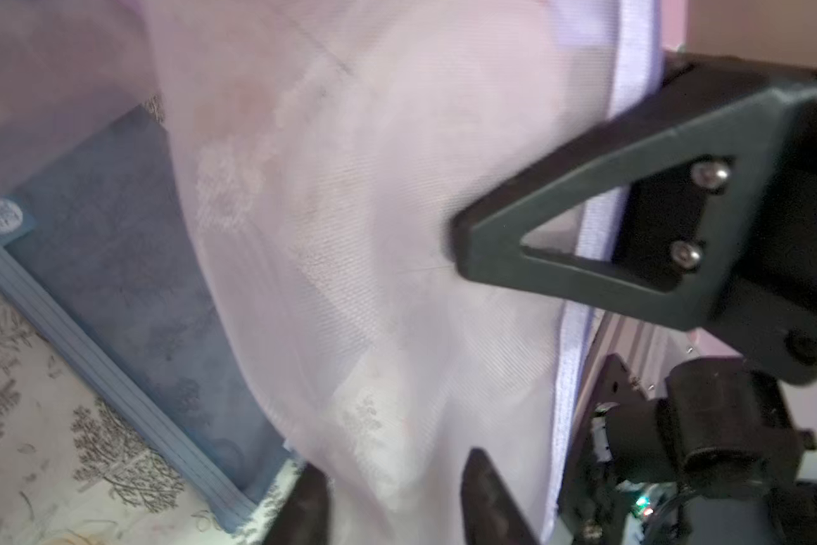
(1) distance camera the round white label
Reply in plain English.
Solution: In camera coordinates, the round white label has a depth of 8.2 in.
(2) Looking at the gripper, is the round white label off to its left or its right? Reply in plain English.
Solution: The round white label lies to the gripper's left.
